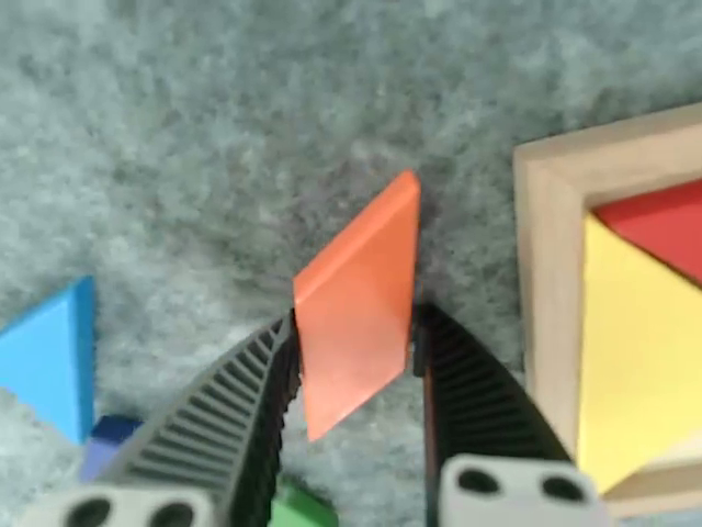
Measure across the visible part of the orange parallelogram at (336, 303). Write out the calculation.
Real span ≈ 2.5 cm
Edge pixels: (294, 300), (411, 309)
Span in pixels = √((411 − 294)² + (309 − 300)²) = 117 px
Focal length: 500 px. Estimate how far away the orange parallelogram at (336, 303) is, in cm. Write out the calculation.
Depth = focal length × real span ÷ span in pixels = 500 × 2.5 ÷ 117 = 10.7 cm
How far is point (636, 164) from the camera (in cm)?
8.3
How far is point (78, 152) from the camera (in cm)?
9.2
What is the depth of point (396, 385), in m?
0.123
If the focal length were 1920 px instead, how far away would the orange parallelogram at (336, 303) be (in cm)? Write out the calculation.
Depth = focal length × real span ÷ span in pixels = 1920 × 2.5 ÷ 117 = 41.0 cm
